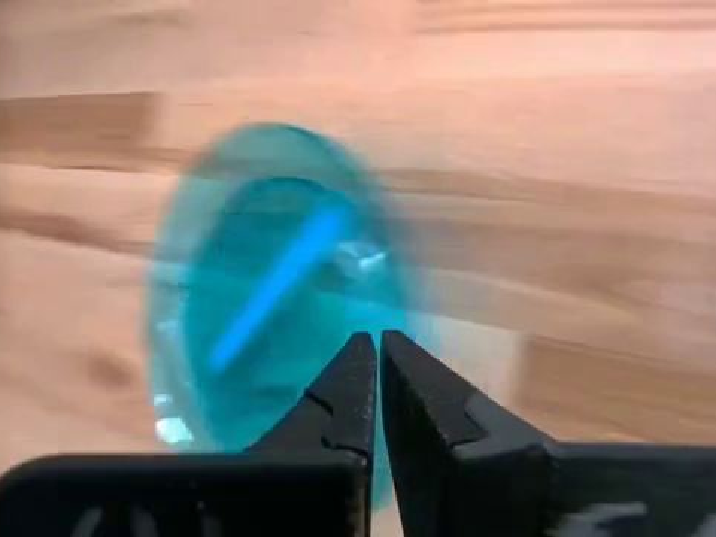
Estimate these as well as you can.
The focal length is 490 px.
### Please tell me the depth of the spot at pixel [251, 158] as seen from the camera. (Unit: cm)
21.8

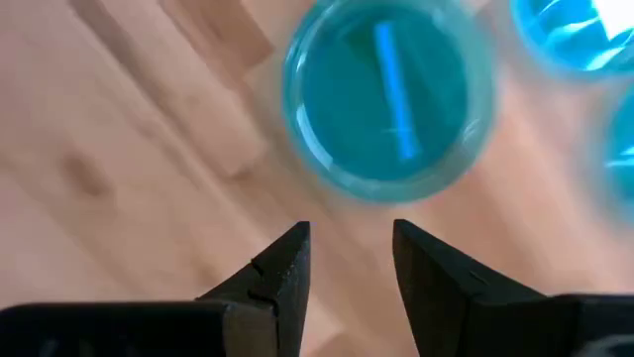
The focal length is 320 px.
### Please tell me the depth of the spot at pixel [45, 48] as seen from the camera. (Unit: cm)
20.8

